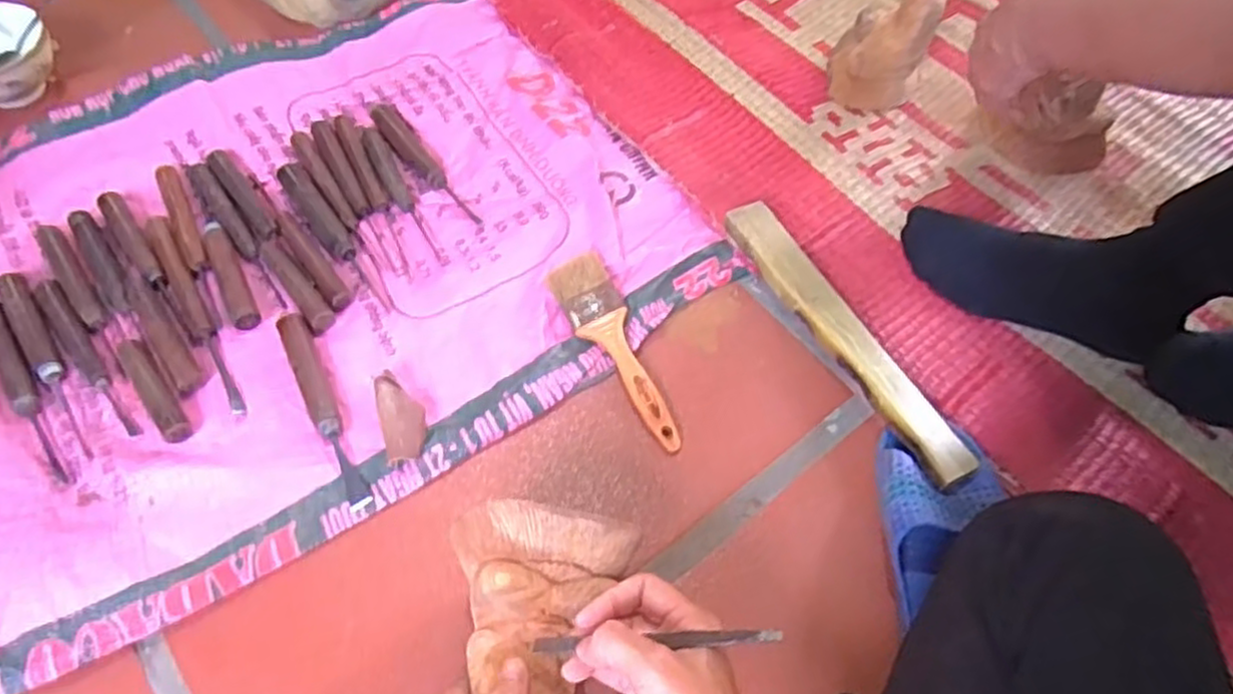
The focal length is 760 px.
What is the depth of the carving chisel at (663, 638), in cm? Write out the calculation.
Edges: (530, 647), (782, 636)
Actual size parallel to the image plane ~ 13.3 cm
Size in the image = sqrt((782 - 530)**2 + (647 - 636)**2) = 252 px
Distance from the camera = focal length * actual size / size in the image = 760 * 13.3 / 252 = 40.1 cm
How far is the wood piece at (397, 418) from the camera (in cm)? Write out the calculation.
Edges: (387, 370), (407, 461)
Actual size parallel to the image plane ~ 7.0 cm
Size in the image = sqrt((407 - 387)**2 + (461 - 370)**2) = 93 px
Distance from the camera = focal length * actual size / size in the image = 760 * 7.0 / 93 = 57.2 cm
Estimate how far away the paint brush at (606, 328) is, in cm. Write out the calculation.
Edges: (568, 260), (676, 452)
Actual size parallel to the image plane ~ 17.5 cm
Size in the image = sqrt((676 - 568)**2 + (452 - 260)**2) = 220 px
Distance from the camera = focal length * actual size / size in the image = 760 * 17.5 / 220 = 60.5 cm
